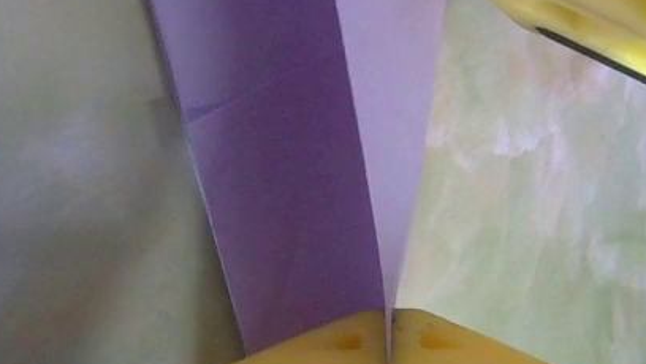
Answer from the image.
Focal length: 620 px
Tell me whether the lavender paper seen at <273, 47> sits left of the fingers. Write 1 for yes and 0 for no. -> 1
